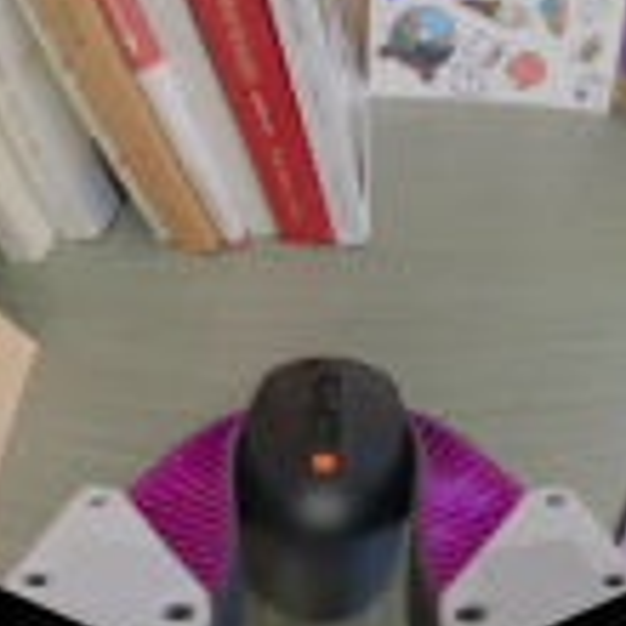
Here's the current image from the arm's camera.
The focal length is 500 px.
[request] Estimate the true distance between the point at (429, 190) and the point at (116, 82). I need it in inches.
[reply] 8 inches
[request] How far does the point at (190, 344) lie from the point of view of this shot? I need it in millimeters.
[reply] 237 millimeters
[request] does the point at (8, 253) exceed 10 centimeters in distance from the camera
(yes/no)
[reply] yes
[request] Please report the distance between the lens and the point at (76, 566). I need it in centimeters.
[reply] 8 centimeters
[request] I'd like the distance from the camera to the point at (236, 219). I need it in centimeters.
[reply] 25 centimeters
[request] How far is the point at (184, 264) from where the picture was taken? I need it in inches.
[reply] 10 inches
